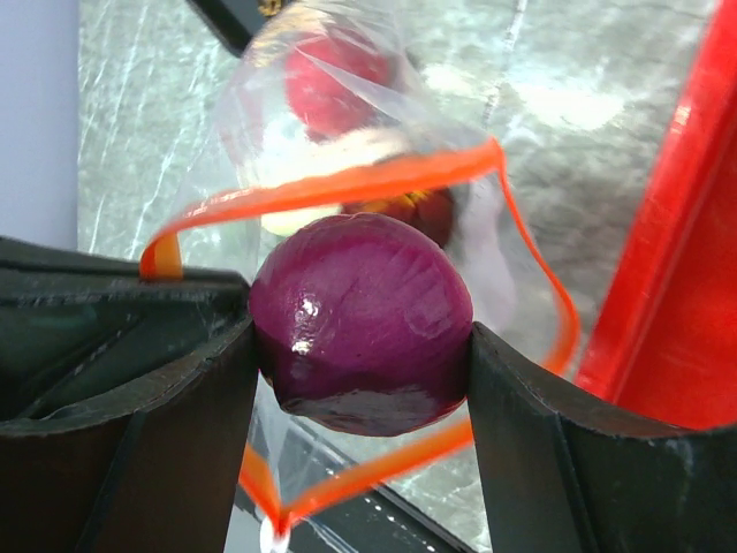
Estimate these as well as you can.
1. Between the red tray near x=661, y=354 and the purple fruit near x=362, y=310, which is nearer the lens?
The purple fruit
